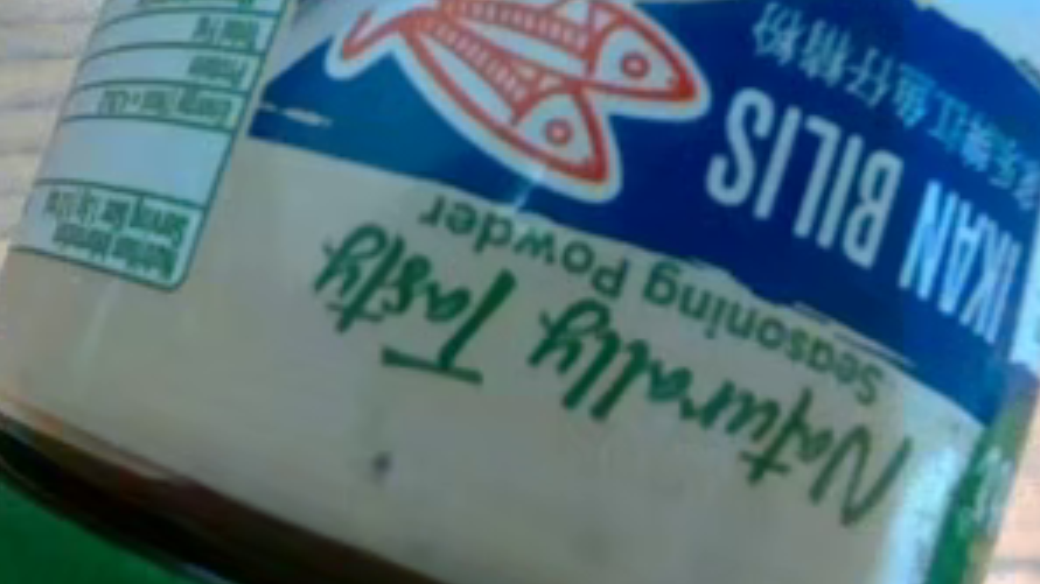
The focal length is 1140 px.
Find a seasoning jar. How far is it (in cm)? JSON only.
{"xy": [520, 333], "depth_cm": 6.0}
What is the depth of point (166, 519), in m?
0.064
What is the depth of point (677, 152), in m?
0.060
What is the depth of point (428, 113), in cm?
6.2
